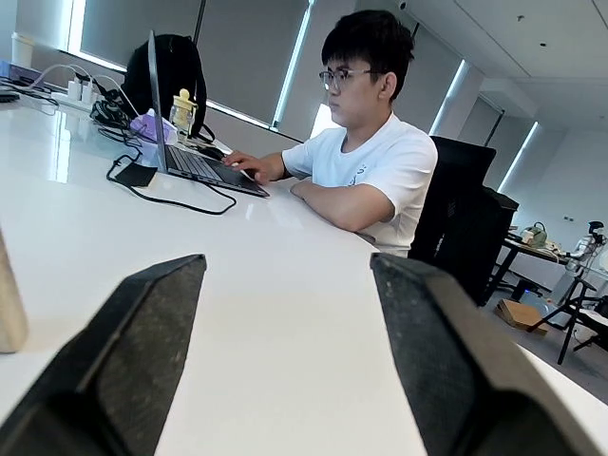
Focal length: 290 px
| measured depth of the surface at (174,211) | 40cm |
| distance camera to the surface at (574,419) | 4cm |
| camera range to the surface at (226,199) | 57cm |
| the surface at (356,234) depth | 73cm |
| the surface at (170,287) camera range | 8cm |
| the surface at (163,292) z distance from camera | 7cm |
